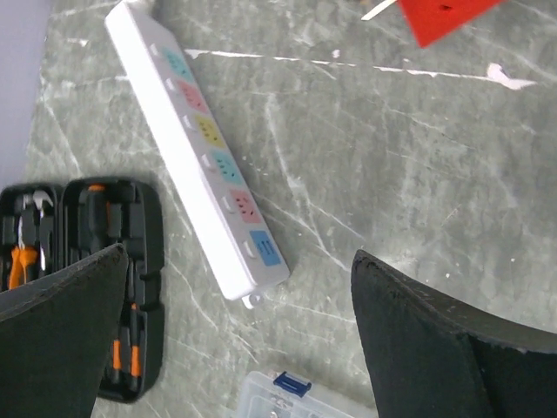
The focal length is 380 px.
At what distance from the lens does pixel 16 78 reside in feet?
1.667

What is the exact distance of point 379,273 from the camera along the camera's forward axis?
118 millimetres

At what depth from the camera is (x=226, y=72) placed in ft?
1.276

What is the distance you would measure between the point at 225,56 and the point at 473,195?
0.270m

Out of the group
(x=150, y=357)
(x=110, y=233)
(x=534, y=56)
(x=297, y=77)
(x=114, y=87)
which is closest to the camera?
(x=534, y=56)

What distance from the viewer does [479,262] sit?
0.946 feet

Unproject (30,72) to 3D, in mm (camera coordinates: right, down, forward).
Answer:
(-362, -199, 523)

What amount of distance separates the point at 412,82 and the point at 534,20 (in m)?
0.087

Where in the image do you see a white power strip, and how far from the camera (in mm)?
(200, 157), 317 mm

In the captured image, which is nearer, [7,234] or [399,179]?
[399,179]

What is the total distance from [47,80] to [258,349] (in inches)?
18.88

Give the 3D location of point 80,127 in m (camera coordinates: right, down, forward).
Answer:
(-0.268, -0.110, 0.490)

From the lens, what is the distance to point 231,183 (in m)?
0.342

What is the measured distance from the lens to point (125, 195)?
17.02 inches

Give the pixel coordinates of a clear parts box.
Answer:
(295, 396)

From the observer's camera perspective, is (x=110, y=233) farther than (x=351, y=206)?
Yes

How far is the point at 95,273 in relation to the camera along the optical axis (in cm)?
11.4

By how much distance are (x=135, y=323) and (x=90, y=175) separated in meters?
0.206

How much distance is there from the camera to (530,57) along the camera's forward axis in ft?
0.907
